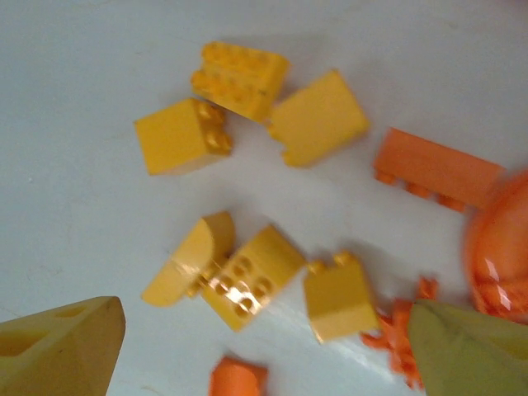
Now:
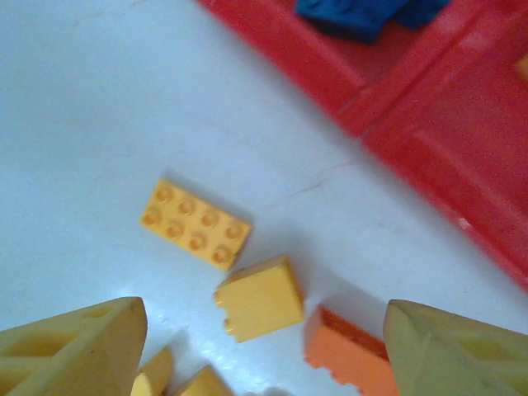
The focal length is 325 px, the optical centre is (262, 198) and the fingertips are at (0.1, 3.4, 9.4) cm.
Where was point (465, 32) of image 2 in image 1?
out of view
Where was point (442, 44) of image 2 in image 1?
out of view
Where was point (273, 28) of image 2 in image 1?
out of view
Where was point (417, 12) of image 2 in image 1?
out of view
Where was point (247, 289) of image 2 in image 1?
[299, 106]
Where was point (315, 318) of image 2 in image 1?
[385, 138]
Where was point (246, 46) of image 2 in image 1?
out of view
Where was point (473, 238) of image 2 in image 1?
out of view
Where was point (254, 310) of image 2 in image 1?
[310, 127]
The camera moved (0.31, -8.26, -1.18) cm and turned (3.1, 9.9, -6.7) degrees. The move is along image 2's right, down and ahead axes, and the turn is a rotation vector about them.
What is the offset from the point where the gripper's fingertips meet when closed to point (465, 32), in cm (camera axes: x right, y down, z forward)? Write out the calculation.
Match in image 1: out of view, so can't triangulate
Depth by eye ≈ 11.3 cm
Right of the camera = (x − centre x) × depth ÷ focal length = (465 − 262) × 11.3 ÷ 325 = 7.1 cm
Down from the camera = (y − centre y) × depth ÷ focal length = (32 − 198) × 11.3 ÷ 325 = -5.8 cm
Offset = (right, down, depth) − fingertips = (7.1, -5.8, 11.3) − (0.1, 3.4, 9.4) = (7.0, -9.2, 1.9) cm
Between the fingers? no
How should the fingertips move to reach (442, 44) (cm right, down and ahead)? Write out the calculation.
Match in image 1: out of view, so can't triangulate
Depth by eye ≈ 11.7 cm
Right of the camera = (x − centre x) × depth ÷ focal length = (442 − 262) × 11.7 ÷ 325 = 6.5 cm
Down from the camera = (y − centre y) × depth ÷ focal length = (44 − 198) × 11.7 ÷ 325 = -5.5 cm
Offset = (right, down, depth) − fingertips = (6.5, -5.5, 11.7) − (0.1, 3.4, 9.4) = (6.4, -8.9, 2.3) cm
Between the fingers? no
